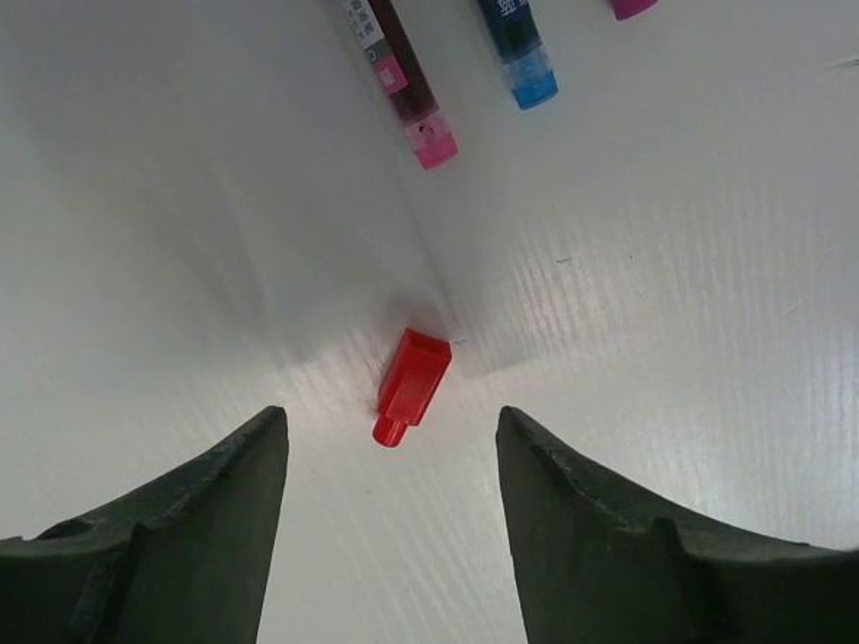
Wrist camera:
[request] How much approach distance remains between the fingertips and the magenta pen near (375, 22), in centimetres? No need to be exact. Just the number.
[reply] 5
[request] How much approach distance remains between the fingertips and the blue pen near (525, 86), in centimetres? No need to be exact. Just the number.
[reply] 4
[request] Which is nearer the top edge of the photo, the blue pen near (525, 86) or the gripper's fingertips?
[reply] The blue pen near (525, 86).
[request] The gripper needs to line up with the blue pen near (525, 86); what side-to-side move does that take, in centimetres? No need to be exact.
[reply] right: 3
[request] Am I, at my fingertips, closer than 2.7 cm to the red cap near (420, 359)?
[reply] Yes.
